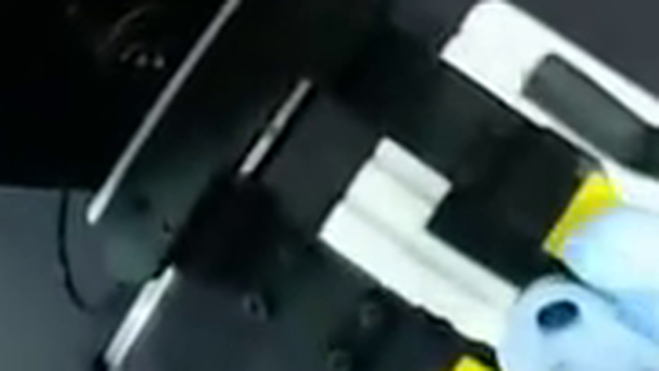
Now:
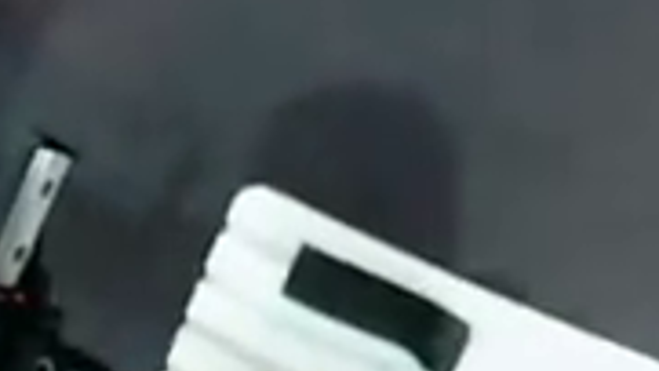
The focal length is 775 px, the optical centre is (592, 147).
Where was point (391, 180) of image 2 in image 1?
[620, 17]
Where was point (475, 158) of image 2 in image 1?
out of view
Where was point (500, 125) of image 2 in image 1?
out of view
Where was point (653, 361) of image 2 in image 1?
out of view
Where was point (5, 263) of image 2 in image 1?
out of view
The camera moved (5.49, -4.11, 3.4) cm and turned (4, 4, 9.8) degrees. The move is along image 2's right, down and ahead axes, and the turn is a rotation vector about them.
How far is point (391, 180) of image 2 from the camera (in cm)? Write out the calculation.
Same point in image 1: (620, 17)
Lens distortion: small
Corrected for the turn = (620, 17) rotated by (-4, -4, -9.8) degrees = (548, 74)
Parallax in x = 548 - 391 = 157 px
Pixels from centre = 548 - 592 = -44 px
Depth = (focal length × move right - pixels from centre × move ahead) / parallax = (775 × 5.49 - (-44) × 3.4) / 157 = (4254.75 - (-149.6)) / 157 = 4404.35 / 157 = 28.1 cm
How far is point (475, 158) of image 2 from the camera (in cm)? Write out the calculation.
Same point in image 1: out of view, so can't triangulate
Depth ≈ 27.5 cm
